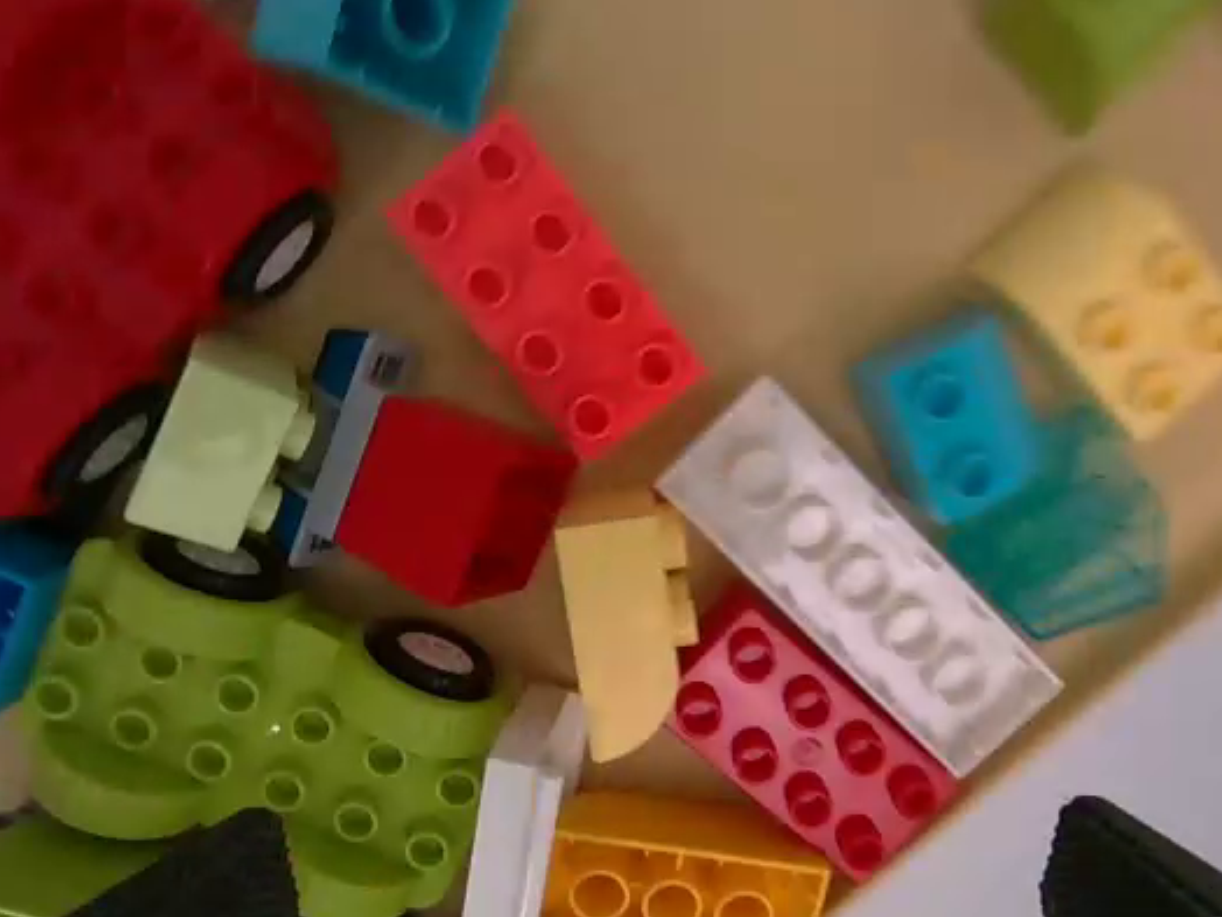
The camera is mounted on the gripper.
<question>From the camera's view, which of left or right makes the statement 'the pale yellow block located at (1118, 295) lies to the ___ of the crimson brick located at (805, 736)' untrue?</question>
<answer>Left</answer>
<question>From the camera's viewpoint, should the crimson brick located at (805, 736) be moved left or right to close the sideways gap to the pale yellow block located at (1118, 295)?</question>
<answer>Right</answer>
<question>If something struck the blue brick located at (945, 414) on its right as seen in the photo, would the blue brick located at (945, 414) move toward the middle or the edge of the frame?</question>
<answer>The middle</answer>
<question>If the orange block located at (686, 894) and the blue brick located at (945, 414) are sorted by x with reverse=False, which ends up last, the orange block located at (686, 894) or the blue brick located at (945, 414)?</question>
<answer>The blue brick</answer>
